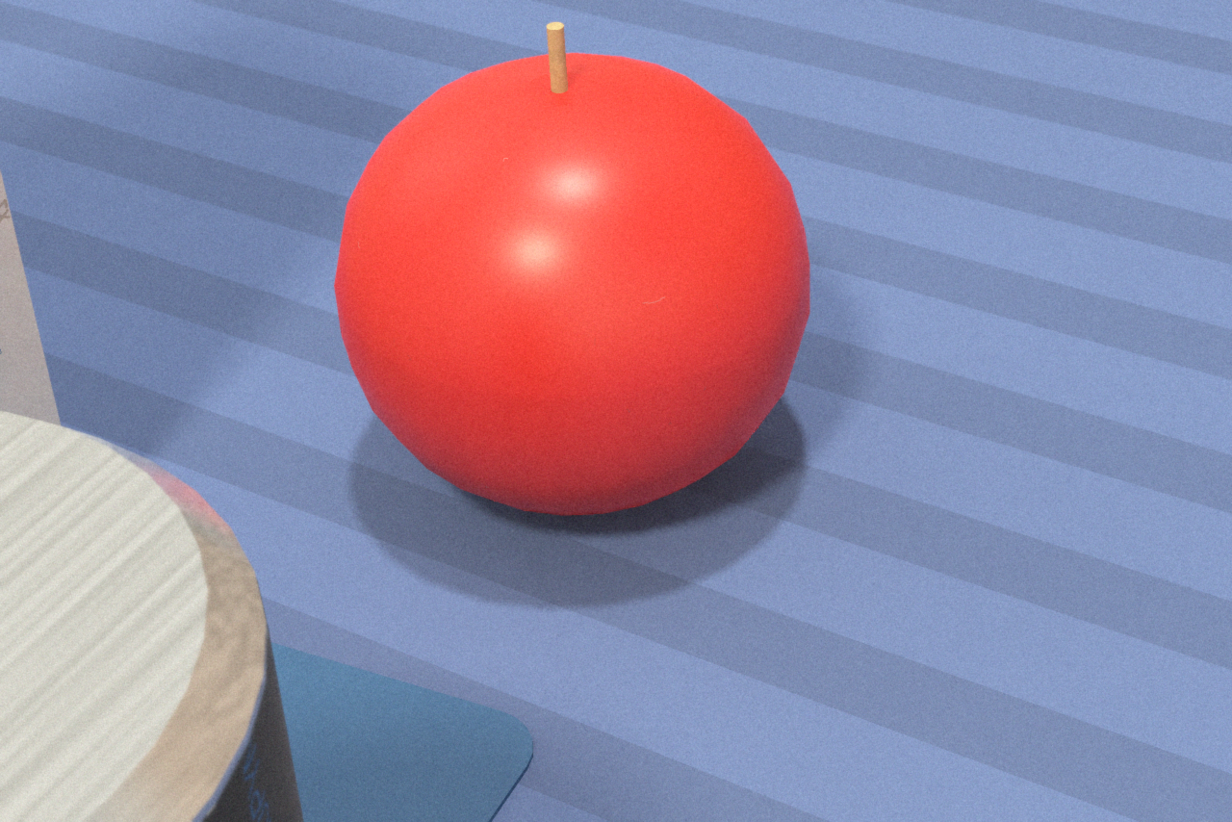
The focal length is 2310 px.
Question: Range to point x=290, y=707?
Answer: 33.1 centimetres

Question: Find the distance between point x=190, y=425 and the camera.
Answer: 38.9 centimetres

Question: distance from camera to point x=245, y=592?
Answer: 18.5 centimetres

Question: please estimate depth for point x=560, y=331
Answer: 32.2 centimetres

